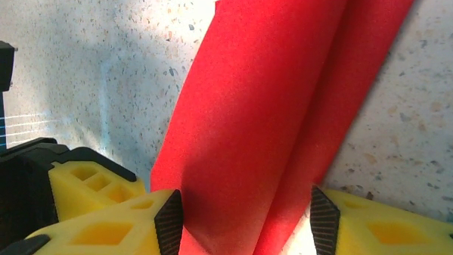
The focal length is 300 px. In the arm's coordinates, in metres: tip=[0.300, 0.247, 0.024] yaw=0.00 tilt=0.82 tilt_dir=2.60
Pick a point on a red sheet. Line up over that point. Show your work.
Red sheet: pixel (251, 84)
Going straight down, the gripper lands at: (247, 204)
Error right in the image: about 0.012 m
Error up in the image: about 0.039 m
Image right, in the arm's axes = (cos(yaw), sin(yaw)) = (cos(0.00), sin(0.00)) = (1.000, 0.000)
Image up, in the arm's axes = (-sin(yaw), cos(yaw)) = (0.000, 1.000)
Move = error right * image right + error up * image up = 0.012 * (1.000, 0.000) + 0.039 * (0.000, 1.000) = (0.012, 0.039) m
Goal = tip + move = (0.300, 0.247) + (0.012, 0.039) = (0.312, 0.286) m
Length of the move = sqrt(0.012^2 + 0.039^2) = 0.041 m
Lined up to begin with (within 0.02 m)? 0.041 >= 0.02, so no
